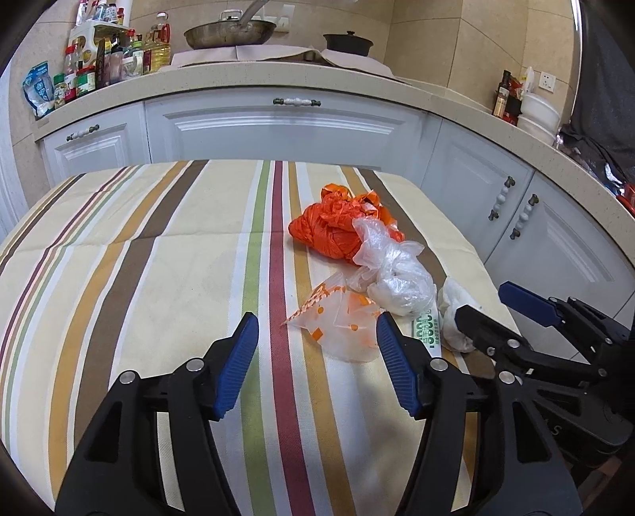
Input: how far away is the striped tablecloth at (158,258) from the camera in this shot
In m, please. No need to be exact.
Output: Around 0.19m.
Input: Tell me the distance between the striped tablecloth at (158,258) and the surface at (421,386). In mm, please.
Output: 222mm or so.
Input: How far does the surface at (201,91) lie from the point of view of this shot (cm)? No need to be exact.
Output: The camera is 43cm from the surface at (201,91).
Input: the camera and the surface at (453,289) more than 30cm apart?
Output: No.
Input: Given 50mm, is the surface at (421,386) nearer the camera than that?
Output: No.
